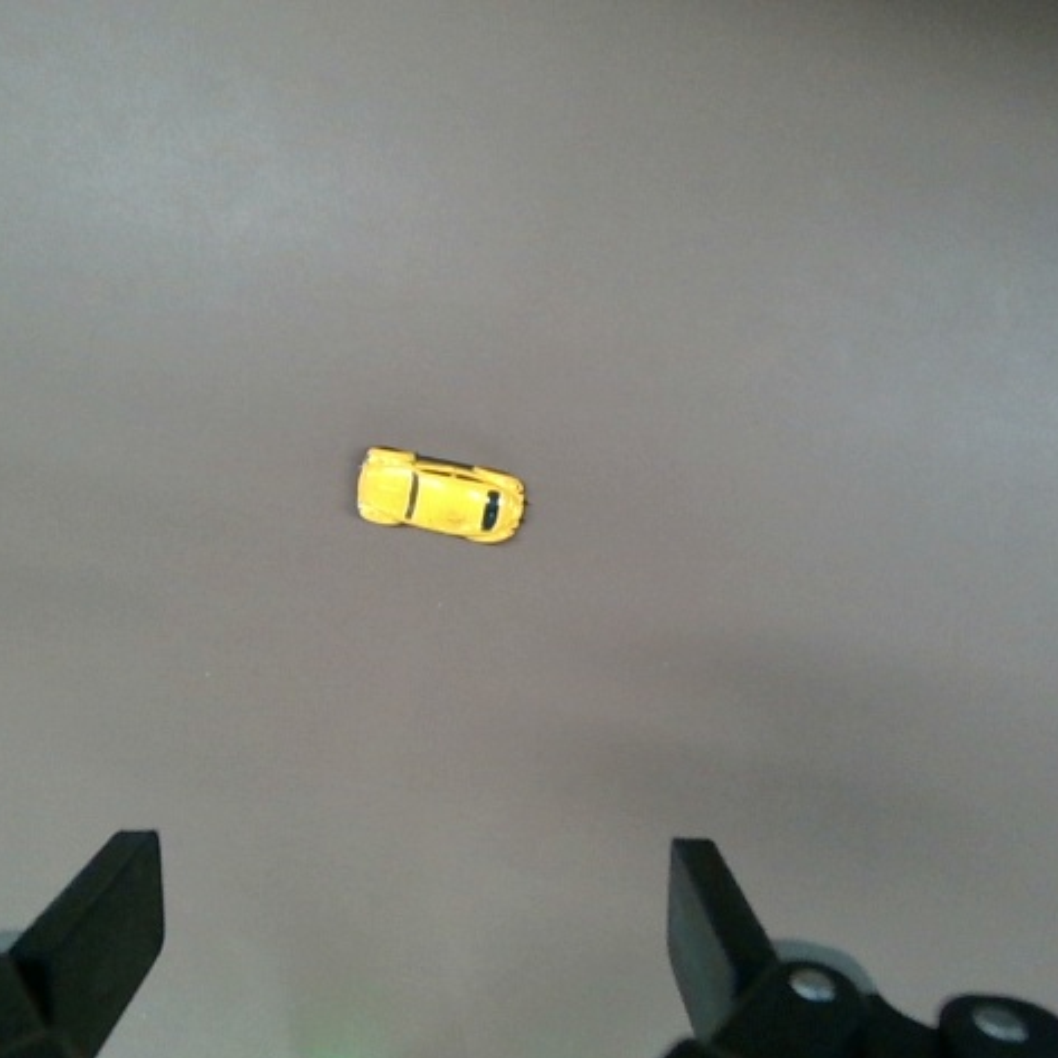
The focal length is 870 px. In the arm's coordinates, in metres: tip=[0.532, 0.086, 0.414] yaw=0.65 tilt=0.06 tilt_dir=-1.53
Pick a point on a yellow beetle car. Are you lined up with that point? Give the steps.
Yellow beetle car: at (408, 490)
Going straight down, the gripper lands at: (478, 532)
Offset right in the image ~ -0.044 m
Offset up in the image ~ 0.027 m
Image right, in the arm's axes = (cos(yaw), sin(yaw)) = (cos(0.65), sin(0.65)) = (0.796, 0.605)
Image up, in the arm's axes = (-sin(yaw), cos(yaw)) = (-0.605, 0.796)
Move = offset right * image right + offset up * image up = -0.044 * (0.796, 0.605) + 0.027 * (-0.605, 0.796) = (-0.051, -0.005) m
Goal = tip + move = (0.532, 0.086) + (-0.051, -0.005) = (0.481, 0.081) m
Distance to move = sqrt((-0.051)**2 + (-0.005)**2) = 0.051 m
Lined up (within 0.02 m)? 0.051 >= 0.02, so no
